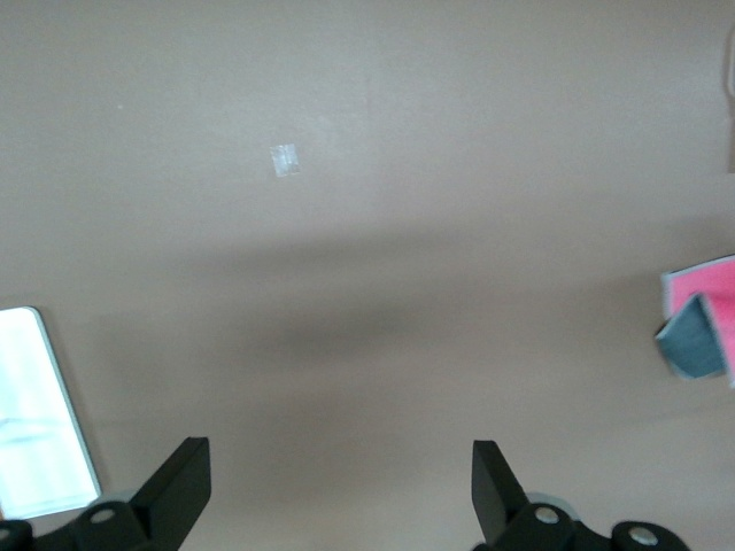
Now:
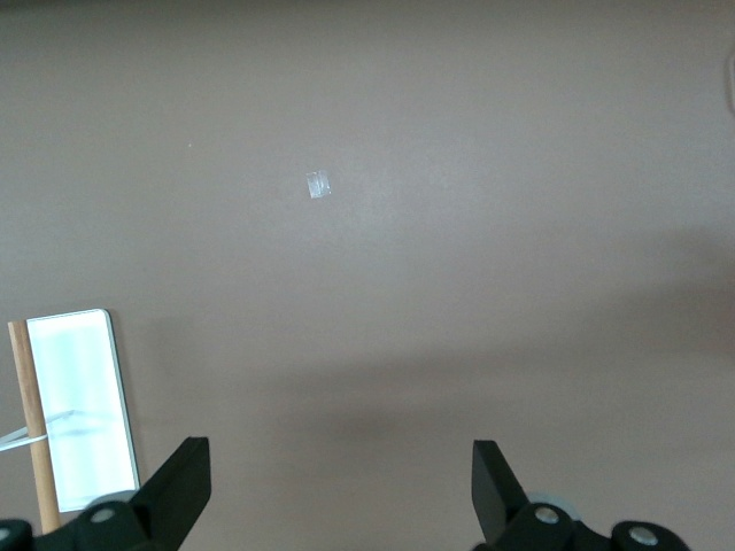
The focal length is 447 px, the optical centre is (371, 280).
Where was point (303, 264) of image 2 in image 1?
[270, 252]
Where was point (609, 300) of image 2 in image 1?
[584, 284]
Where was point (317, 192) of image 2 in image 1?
[284, 169]
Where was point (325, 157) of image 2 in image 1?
[292, 127]
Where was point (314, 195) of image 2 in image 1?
[280, 173]
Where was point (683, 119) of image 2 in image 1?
[676, 97]
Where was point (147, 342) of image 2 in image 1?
[91, 341]
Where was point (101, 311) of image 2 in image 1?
[28, 309]
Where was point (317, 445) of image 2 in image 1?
[291, 435]
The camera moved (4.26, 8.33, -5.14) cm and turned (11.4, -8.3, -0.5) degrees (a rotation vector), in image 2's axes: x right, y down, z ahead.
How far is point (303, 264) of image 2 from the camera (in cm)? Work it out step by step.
In image 1: (270, 252)
Lens distortion: small
Without the rotation = (270, 252) rotated by (-11.4, 8.3, 0.5) degrees = (336, 341)
Parallax in y = 341 - 264 = 77 px
Pixels from centre = 341 - 280 = 61 px
Depth = (focal length × move down - pixels from centre × move ahead) / parallax = (447 × 8.33 - 61 × (-5.14)) / 77 = (3723.51 - (-313.54)) / 77 = 4037.05 / 77 = 52.4 cm
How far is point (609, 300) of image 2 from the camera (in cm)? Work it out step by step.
In image 1: (584, 284)
Lens distortion: small
Without the rotation = (584, 284) rotated by (-11.4, 8.3, 0.5) degrees = (676, 381)
Parallax in y = 381 - 300 = 81 px
Pixels from centre = 381 - 280 = 101 px
Depth = (focal length × move down - pixels from centre × move ahead) / parallax = (447 × 8.33 - 101 × (-5.14)) / 81 = (3723.51 - (-519.14)) / 81 = 4242.65 / 81 = 52.4 cm
